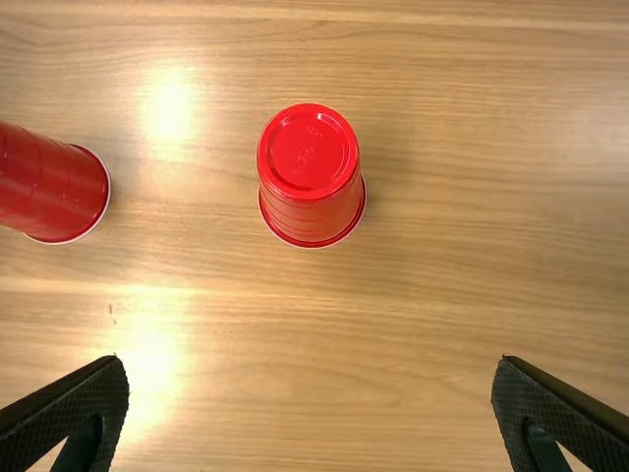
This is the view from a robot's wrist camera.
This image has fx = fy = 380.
Seen from the camera, the point at column 149, row 392 lies at a depth of 32.8 centimetres.
The depth of the point at column 189, row 158 is 35.4 centimetres.
Measured point to point, the point at column 242, row 212 and the point at column 223, row 386 are 15.3 centimetres apart.
From the viewpoint of this photo, the point at column 223, row 386 is 32.7 centimetres away.
In the real scene, the point at column 42, row 369 and the point at column 189, row 158 are separated by 22.8 centimetres, point to point.
A straight line from the point at column 617, row 145 to the point at column 149, row 392 would be 47.1 centimetres long.
